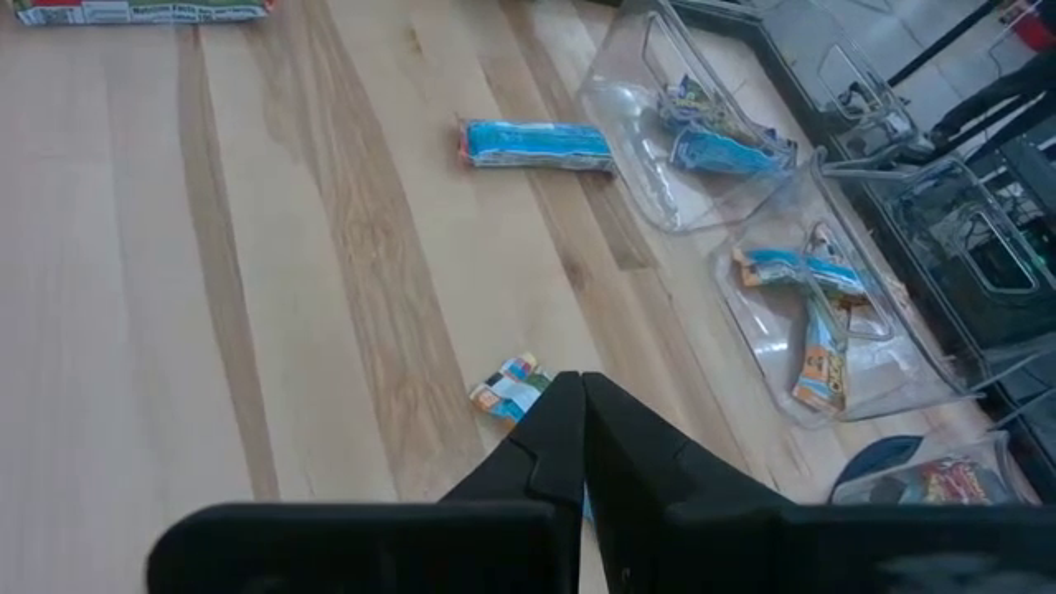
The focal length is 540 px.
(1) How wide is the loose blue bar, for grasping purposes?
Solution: about 1.2 inches
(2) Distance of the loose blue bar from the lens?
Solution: about 14.0 inches
